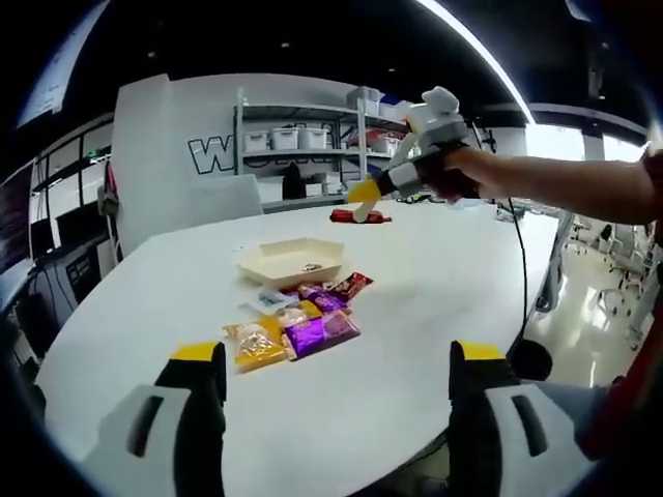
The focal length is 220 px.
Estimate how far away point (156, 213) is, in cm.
188.2
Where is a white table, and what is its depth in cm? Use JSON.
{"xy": [413, 299], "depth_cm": 30.4}
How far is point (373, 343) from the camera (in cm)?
22.5
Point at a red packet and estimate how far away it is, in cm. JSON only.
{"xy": [343, 216], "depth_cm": 29.4}
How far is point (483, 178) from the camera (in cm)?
21.0
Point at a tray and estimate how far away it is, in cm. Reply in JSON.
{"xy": [290, 258], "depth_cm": 47.3}
